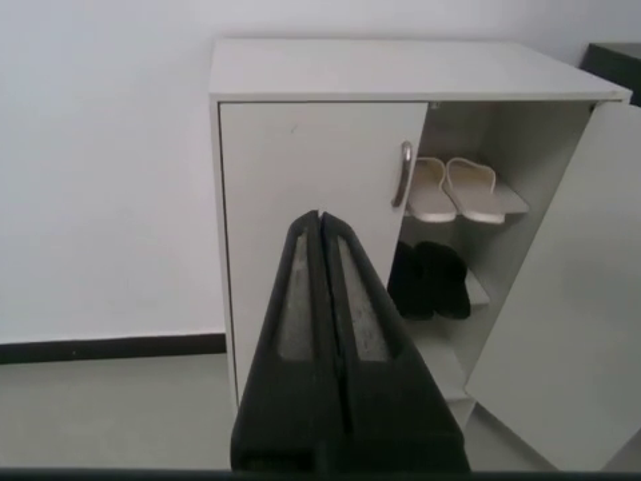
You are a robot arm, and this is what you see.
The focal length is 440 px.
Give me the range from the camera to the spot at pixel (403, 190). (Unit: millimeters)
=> About 592 mm.
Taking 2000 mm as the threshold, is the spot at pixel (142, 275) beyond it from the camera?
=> Nope.
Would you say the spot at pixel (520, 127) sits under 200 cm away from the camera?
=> Yep.
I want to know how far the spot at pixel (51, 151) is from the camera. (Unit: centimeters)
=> About 77.0 cm.
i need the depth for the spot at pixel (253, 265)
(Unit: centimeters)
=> About 62.2 cm.
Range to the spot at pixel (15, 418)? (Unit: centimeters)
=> About 96.7 cm.
